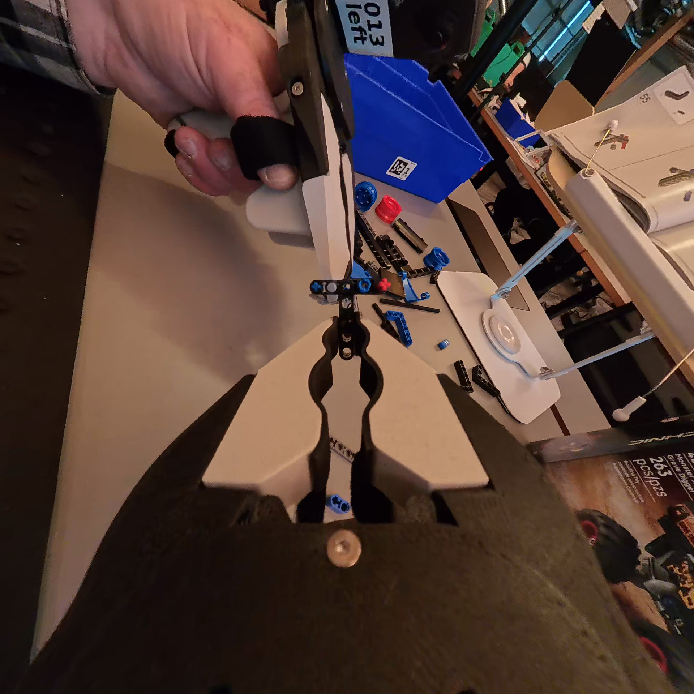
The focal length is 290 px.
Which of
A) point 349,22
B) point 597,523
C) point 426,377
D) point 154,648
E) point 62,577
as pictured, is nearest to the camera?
point 154,648

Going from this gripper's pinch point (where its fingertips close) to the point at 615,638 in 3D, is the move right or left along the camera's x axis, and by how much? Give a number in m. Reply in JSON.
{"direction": "right", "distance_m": 0.039}

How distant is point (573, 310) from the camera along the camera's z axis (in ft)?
7.279

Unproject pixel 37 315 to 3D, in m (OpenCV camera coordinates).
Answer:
(-0.150, -0.015, 0.141)

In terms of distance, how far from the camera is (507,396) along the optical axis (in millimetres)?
355

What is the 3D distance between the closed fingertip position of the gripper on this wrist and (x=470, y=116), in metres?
2.480

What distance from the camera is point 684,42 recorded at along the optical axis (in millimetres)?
4670

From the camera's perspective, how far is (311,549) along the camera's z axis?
4.9 cm

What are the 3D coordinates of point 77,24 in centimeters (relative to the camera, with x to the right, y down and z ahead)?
(-13.7, -16.4, 14.8)

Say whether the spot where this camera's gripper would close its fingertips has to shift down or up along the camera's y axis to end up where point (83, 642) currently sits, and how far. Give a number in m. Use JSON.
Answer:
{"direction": "down", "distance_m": 0.058}

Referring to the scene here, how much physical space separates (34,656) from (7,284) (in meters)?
0.155

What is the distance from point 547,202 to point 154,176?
183.0cm

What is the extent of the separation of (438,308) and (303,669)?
368 mm

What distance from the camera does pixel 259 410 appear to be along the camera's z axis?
8.1cm

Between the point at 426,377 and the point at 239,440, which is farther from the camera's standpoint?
the point at 426,377

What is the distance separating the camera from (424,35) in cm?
16.2

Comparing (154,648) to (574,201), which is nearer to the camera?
(154,648)

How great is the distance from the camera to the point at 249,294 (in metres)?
0.232

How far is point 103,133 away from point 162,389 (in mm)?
201

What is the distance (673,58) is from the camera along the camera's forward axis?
4806mm

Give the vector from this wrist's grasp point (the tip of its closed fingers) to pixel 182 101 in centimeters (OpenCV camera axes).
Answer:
(-10.0, -13.3, 2.3)

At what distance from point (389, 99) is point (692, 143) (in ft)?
1.005

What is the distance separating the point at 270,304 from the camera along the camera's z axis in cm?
23.9

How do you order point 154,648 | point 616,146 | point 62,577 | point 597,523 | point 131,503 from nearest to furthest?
point 154,648 → point 131,503 → point 62,577 → point 597,523 → point 616,146

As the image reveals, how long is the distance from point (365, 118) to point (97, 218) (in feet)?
1.005

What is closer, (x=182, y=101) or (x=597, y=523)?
(x=182, y=101)

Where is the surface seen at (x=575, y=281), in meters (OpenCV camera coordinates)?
(2.307, -0.663, 2.943)
